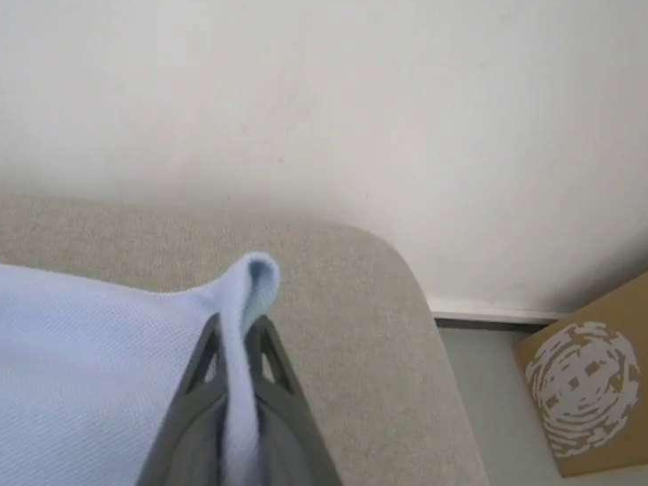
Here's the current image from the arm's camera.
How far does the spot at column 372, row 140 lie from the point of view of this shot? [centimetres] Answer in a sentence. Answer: The spot at column 372, row 140 sits about 46.8 cm away.
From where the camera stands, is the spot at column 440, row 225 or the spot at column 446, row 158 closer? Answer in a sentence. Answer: The spot at column 446, row 158 is in front.
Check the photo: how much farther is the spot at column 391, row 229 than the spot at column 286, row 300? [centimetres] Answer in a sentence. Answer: My estimate is 23.6 cm.
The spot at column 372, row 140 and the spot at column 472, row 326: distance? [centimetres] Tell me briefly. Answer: Around 56.9 cm.
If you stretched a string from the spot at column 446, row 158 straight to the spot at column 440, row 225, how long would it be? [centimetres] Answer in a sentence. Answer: I get 12.6 cm.
